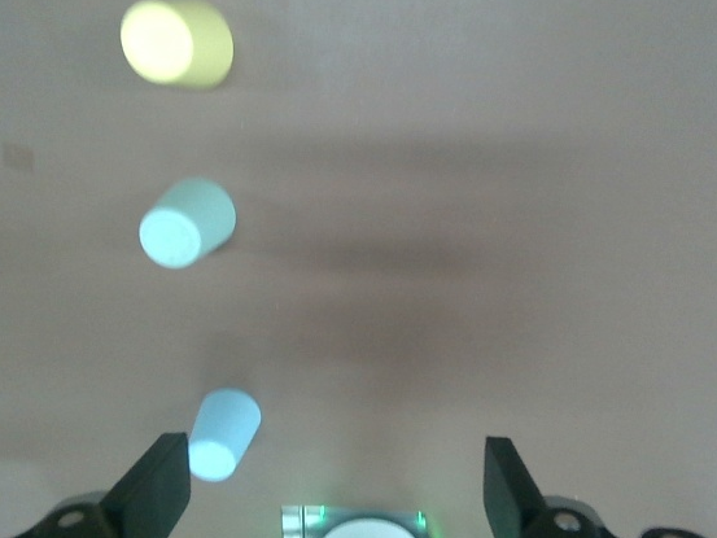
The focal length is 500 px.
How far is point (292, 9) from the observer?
17.89 inches

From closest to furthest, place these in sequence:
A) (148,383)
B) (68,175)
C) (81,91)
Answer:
(81,91) → (68,175) → (148,383)

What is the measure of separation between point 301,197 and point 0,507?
2.059ft

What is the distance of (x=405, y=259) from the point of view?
54.1 centimetres

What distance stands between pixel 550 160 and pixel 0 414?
0.727m

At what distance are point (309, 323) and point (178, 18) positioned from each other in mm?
329

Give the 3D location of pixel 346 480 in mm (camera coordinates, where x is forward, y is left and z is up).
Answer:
(665, 15, -280)

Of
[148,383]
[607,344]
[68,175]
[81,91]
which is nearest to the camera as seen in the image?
[81,91]

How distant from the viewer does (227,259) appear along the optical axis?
0.553 m

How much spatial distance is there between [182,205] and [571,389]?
48.2 centimetres

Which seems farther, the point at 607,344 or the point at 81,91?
the point at 607,344

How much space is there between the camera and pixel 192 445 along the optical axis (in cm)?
54.1

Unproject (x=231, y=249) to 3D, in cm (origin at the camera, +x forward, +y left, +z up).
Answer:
(54.8, 13.7, 2.1)

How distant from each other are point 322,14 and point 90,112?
24.8cm

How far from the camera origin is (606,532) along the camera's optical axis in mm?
105

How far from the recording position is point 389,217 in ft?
1.719

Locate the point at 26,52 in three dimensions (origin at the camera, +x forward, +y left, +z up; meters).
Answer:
(0.481, 0.315, 0.206)

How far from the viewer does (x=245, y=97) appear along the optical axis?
1.596ft

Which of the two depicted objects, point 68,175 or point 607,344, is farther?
point 607,344

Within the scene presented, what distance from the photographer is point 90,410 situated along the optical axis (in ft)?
2.102

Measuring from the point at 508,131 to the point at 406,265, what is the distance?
17.2cm

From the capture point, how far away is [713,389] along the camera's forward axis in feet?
1.918
